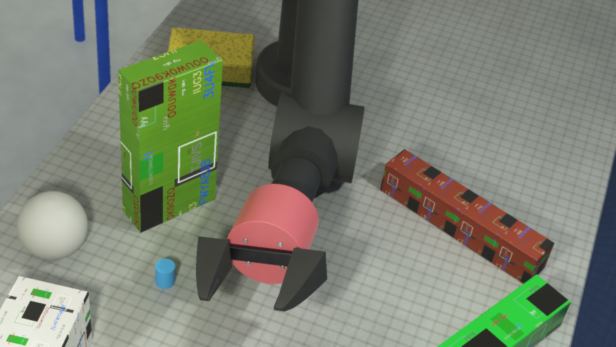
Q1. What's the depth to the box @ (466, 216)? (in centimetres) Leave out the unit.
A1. 109.5

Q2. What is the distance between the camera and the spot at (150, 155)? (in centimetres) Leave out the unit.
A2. 101.7

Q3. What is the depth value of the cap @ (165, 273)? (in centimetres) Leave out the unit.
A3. 101.8

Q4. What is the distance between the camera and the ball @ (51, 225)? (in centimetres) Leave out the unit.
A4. 100.0

